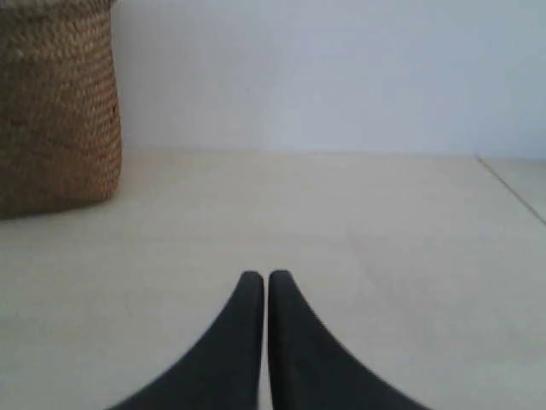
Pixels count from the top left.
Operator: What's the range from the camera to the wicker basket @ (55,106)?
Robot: 0.442 m
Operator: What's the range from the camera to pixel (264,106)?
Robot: 0.647 m
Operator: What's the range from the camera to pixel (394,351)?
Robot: 0.349 m
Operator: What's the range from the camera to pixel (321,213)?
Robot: 0.529 m
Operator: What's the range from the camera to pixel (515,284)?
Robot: 0.427 m
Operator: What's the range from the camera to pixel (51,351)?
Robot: 0.338 m
